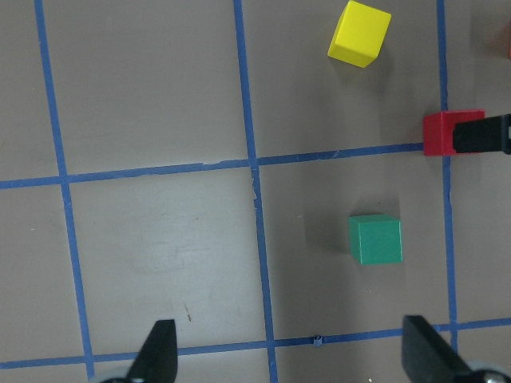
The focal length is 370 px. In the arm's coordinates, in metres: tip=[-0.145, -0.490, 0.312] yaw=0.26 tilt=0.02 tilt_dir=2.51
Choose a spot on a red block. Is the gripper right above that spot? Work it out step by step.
Red block: at (439, 125)
Going straight down, the gripper lands at: (271, 216)
Gap right in the image ~ 0.191 m
Gap up in the image ~ 0.107 m
Image right, in the arm's axes = (cos(yaw), sin(yaw)) = (cos(0.26), sin(0.26)) = (0.966, 0.257)
Image up, in the arm's axes = (-sin(yaw), cos(yaw)) = (-0.257, 0.966)
Move = gap right * image right + gap up * image up = 0.191 * (0.966, 0.257) + 0.107 * (-0.257, 0.966) = (0.157, 0.152) m
Target = tip + move = (-0.145, -0.490) + (0.157, 0.152) = (0.012, -0.338) m
Distance to move = sqrt(0.157**2 + 0.152**2) = 0.219 m
Lined up (within 0.02 m)? 0.219 >= 0.02, so no
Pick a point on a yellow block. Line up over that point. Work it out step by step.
Yellow block: at (362, 24)
Going straight down, the gripper lands at: (271, 216)
Gap right in the image ~ 0.101 m
Gap up in the image ~ 0.216 m
Image right, in the arm's axes = (cos(yaw), sin(yaw)) = (cos(0.26), sin(0.26)) = (0.966, 0.257)
Image up, in the arm's axes = (-sin(yaw), cos(yaw)) = (-0.257, 0.966)
Move = gap right * image right + gap up * image up = 0.101 * (0.966, 0.257) + 0.216 * (-0.257, 0.966) = (0.042, 0.235) m
Target = tip + move = (-0.145, -0.490) + (0.042, 0.235) = (-0.103, -0.255) m
Distance to move = sqrt(0.042**2 + 0.235**2) = 0.239 m
Already lined up (within 0.02 m)? 0.239 >= 0.02, so no
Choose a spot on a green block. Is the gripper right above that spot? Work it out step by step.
Green block: at (375, 233)
Going straight down, the gripper lands at: (271, 216)
Gap right in the image ~ 0.119 m
Gap up in the image ~ -0.014 m
Image right, in the arm's axes = (cos(yaw), sin(yaw)) = (cos(0.26), sin(0.26)) = (0.966, 0.257)
Image up, in the arm's axes = (-sin(yaw), cos(yaw)) = (-0.257, 0.966)
Move = gap right * image right + gap up * image up = 0.119 * (0.966, 0.257) + (-0.014) * (-0.257, 0.966) = (0.119, 0.017) m
Target = tip + move = (-0.145, -0.490) + (0.119, 0.017) = (-0.026, -0.473) m
Distance to move = sqrt(0.119**2 + 0.017**2) = 0.120 m
Lined up (within 0.02 m)? 0.120 >= 0.02, so no
